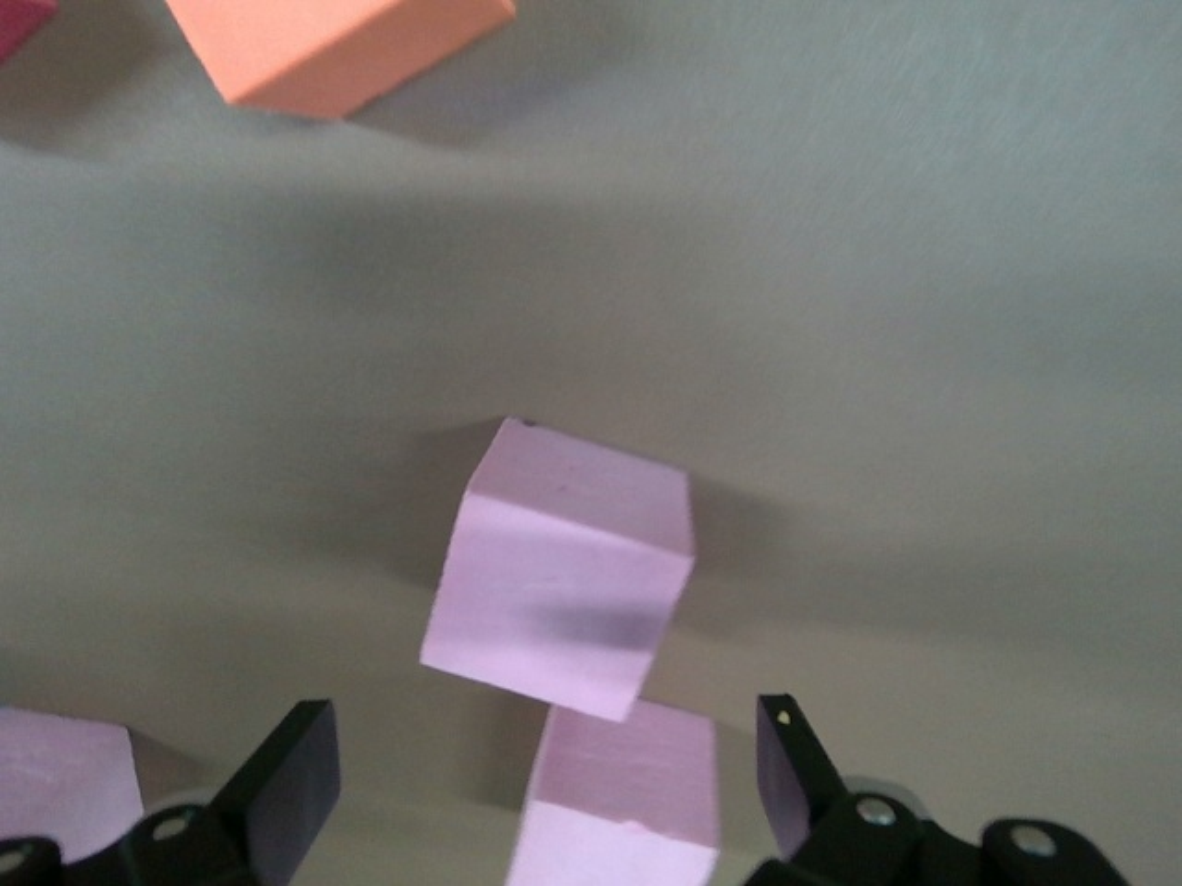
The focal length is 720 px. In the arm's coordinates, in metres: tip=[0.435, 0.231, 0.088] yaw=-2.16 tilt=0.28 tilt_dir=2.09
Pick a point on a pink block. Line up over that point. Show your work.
Pink block: pixel (567, 567)
Going straight down, the gripper lands at: (571, 616)
Offset right in the image ≈ 0.000 m
Offset up in the image ≈ 0.016 m
Image right, in the arm's axes = (cos(yaw), sin(yaw)) = (cos(-2.16), sin(-2.16)) = (-0.556, -0.831)
Image up, in the arm's axes = (-sin(yaw), cos(yaw)) = (0.831, -0.556)
Move = offset right × image right + offset up × image up = 0.000 × (-0.556, -0.831) + 0.016 × (0.831, -0.556) = (0.013, -0.009) m
New position = tip + move = (0.435, 0.231) + (0.013, -0.009) = (0.448, 0.222) m
Distance to move = √(0.013² + (-0.009)²) = 0.016 m
Lined up to begin with (within 0.02 m)? 0.016 < 0.02, so yes
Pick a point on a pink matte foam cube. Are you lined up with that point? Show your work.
Pink matte foam cube: pixel (621, 803)
Going straight down, the gripper lands at: (571, 616)
Offset right in the image ≈ 0.013 m
Offset up in the image ≈ -0.078 m
Image right, in the arm's axes = (cos(yaw), sin(yaw)) = (cos(-2.16), sin(-2.16)) = (-0.556, -0.831)
Image up, in the arm's axes = (-sin(yaw), cos(yaw)) = (0.831, -0.556)
Move = offset right × image right + offset up × image up = 0.013 × (-0.556, -0.831) + (-0.078) × (0.831, -0.556) = (-0.072, 0.033) m
New position = tip + move = (0.435, 0.231) + (-0.072, 0.033) = (0.363, 0.264) m
Distance to move = √((-0.072)² + 0.033²) = 0.079 m
Lined up (within 0.02 m)? 0.079 ≥ 0.02, so no
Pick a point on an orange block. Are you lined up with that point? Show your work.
Orange block: pixel (292, 56)
Going straight down, the gripper lands at: (571, 616)
Offset right in the image ≈ -0.057 m
Offset up in the image ≈ 0.140 m
Image right, in the arm's axes = (cos(yaw), sin(yaw)) = (cos(-2.16), sin(-2.16)) = (-0.556, -0.831)
Image up, in the arm's axes = (-sin(yaw), cos(yaw)) = (0.831, -0.556)
Move = offset right × image right + offset up × image up = -0.057 × (-0.556, -0.831) + 0.140 × (0.831, -0.556) = (0.148, -0.030) m
New position = tip + move = (0.435, 0.231) + (0.148, -0.030) = (0.583, 0.201) m
Distance to move = √(0.148² + (-0.030)²) = 0.151 m
Lined up (within 0.02 m)? 0.151 ≥ 0.02, so no
